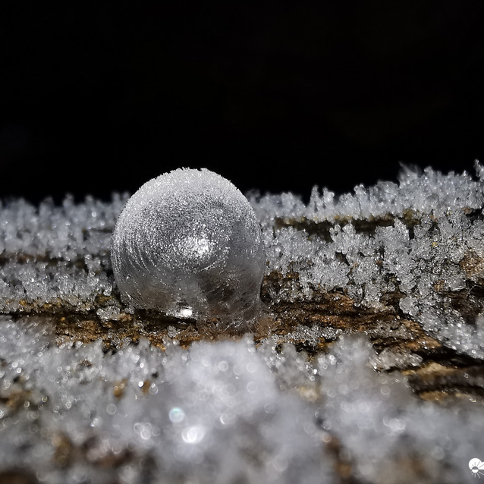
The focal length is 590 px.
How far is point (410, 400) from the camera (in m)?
0.060
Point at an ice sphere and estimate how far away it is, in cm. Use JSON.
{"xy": [189, 247], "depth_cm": 7.3}
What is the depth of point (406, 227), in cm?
8.7
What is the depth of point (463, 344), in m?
0.068
